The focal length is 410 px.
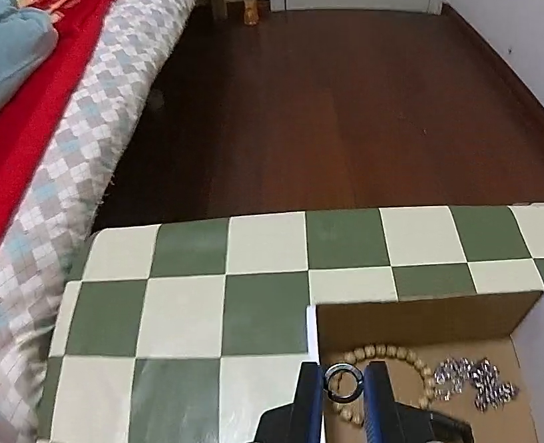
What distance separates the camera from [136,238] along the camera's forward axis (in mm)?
411

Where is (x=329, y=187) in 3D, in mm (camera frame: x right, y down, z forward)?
(151, -90, 1078)

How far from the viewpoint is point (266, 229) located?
40.2cm

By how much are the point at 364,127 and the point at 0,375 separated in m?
1.175

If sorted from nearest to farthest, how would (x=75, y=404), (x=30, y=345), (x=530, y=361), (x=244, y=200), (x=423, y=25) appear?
(x=530, y=361) < (x=75, y=404) < (x=30, y=345) < (x=244, y=200) < (x=423, y=25)

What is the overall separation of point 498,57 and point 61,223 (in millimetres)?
1732

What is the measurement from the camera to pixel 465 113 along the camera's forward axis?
4.270ft

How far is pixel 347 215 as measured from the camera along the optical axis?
1.331ft

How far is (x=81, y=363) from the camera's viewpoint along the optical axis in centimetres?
32.1

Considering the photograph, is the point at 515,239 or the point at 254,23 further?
the point at 254,23

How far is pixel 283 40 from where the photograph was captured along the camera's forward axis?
1.745m

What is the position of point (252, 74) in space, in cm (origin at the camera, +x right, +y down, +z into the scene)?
(-8.9, -57.5, 153.2)

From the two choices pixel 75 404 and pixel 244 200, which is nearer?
pixel 75 404

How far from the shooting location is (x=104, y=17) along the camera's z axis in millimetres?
819

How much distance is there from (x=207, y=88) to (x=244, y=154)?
0.449 m

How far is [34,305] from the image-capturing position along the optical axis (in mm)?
379

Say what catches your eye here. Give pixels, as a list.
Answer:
- silvery chain [477, 384]
- small dark ring [342, 382]
- pale wooden bead bracelet [421, 367]

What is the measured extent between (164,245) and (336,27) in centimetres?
179.0
